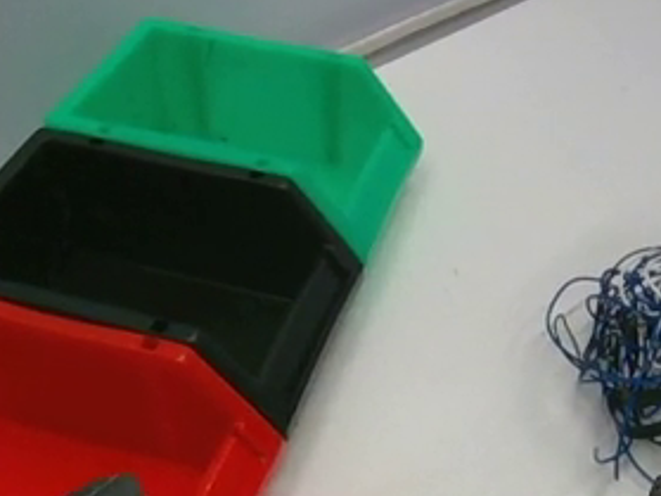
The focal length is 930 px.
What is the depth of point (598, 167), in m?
0.616
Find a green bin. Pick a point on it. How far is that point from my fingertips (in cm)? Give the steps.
Where the fingertips would meet: at (394, 492), depth ≈ 14.9 cm
Green bin: at (306, 115), depth ≈ 57.2 cm
Ahead = object depth − fingertip depth = 57.2 − 14.9 = 42.3 cm
Right of the fingertips ≈ -7.1 cm
Down from the fingertips ≈ -18.6 cm
Total distance = √(ahead² + right² + down²) = √(42.3² + (-7.1)² + (-18.6)²) = 46.8 cm
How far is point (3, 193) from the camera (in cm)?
45.4
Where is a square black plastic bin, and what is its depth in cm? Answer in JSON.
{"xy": [212, 257], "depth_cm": 51.0}
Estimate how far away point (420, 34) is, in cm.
73.5
